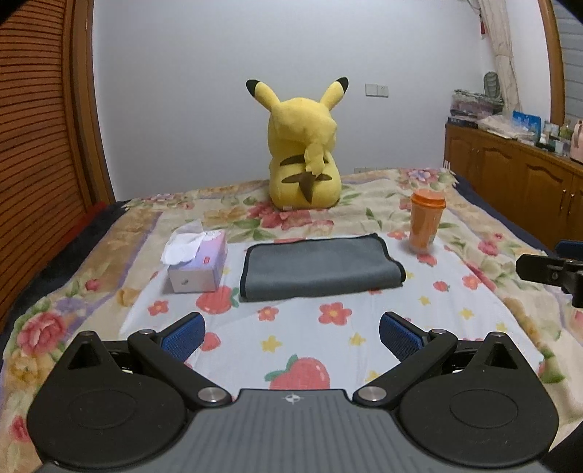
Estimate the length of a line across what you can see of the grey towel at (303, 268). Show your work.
Real size ≈ 29.8 cm
Edges: (242, 274), (396, 261)
Size in pixels = sqrt((396 - 242)^2 + (274 - 261)^2) = 155 px
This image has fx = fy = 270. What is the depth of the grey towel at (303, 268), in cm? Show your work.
Depth = focal length * real size / size in pixels = 270 * 29.8 / 155 = 51.9 cm
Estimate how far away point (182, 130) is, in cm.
155.6
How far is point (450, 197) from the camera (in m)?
0.92
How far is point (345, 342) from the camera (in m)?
0.37
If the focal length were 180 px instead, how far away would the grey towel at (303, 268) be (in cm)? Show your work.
Depth = focal length * real size / size in pixels = 180 * 29.8 / 155 = 34.6 cm
